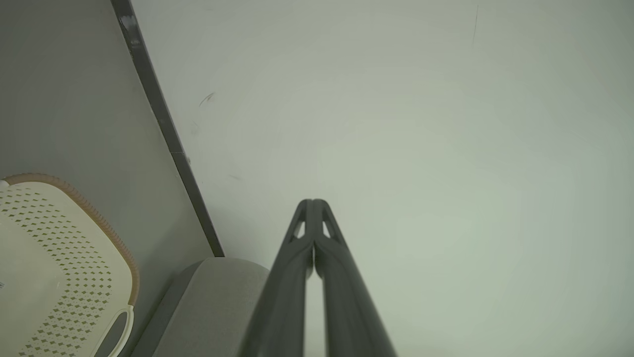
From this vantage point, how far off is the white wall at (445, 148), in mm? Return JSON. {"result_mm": 756}
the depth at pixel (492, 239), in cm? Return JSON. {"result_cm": 92.1}
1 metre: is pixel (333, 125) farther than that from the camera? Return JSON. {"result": false}
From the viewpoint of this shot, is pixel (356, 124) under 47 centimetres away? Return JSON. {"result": false}
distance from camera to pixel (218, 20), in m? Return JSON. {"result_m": 0.609}
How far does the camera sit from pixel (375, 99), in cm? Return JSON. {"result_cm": 69.7}
